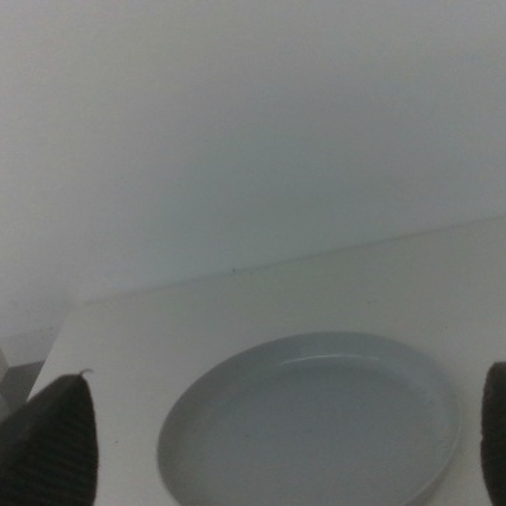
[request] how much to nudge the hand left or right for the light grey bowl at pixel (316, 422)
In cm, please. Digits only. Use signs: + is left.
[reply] -2.8
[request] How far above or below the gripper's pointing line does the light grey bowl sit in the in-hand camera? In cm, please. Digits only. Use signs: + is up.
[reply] -17.9
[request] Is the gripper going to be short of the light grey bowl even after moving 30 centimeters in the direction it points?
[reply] no
